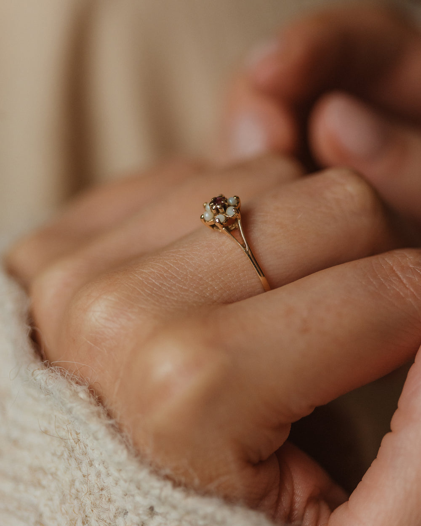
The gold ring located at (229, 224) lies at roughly 0.12 m from the camera.
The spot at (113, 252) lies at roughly 0.13 m from the camera.
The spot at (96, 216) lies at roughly 0.16 m from the camera.
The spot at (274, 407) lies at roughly 0.10 m from the camera.
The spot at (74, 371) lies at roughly 0.11 m from the camera.
